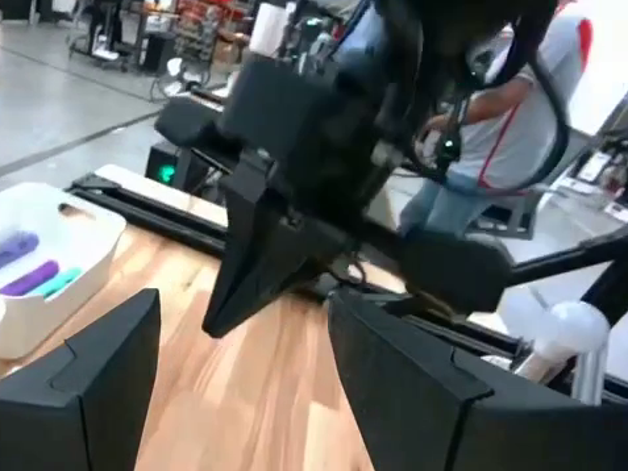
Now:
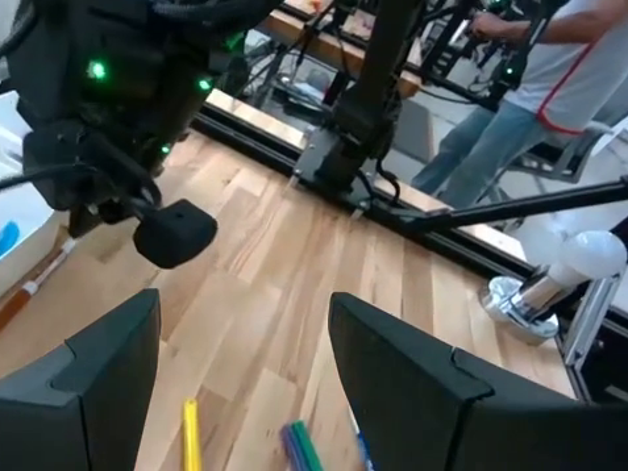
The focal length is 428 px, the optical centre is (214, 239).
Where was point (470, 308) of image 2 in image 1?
hidden
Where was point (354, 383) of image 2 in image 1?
on the gripper
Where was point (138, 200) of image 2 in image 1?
hidden
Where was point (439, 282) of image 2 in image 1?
hidden
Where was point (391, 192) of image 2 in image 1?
[358, 276]
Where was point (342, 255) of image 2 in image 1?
[318, 353]
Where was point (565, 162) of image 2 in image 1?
[516, 221]
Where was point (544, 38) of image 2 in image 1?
[468, 118]
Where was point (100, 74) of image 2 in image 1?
moved
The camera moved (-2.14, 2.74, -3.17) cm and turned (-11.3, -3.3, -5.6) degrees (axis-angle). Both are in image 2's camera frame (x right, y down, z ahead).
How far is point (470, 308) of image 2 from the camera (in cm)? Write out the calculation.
Same point in image 1: hidden, so can't triangulate
Depth by eye ~ 56.8 cm
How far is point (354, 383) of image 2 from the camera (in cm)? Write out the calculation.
Same point in image 1: it moves with the camera, so can't triangulate
Depth by eye ~ 9.2 cm
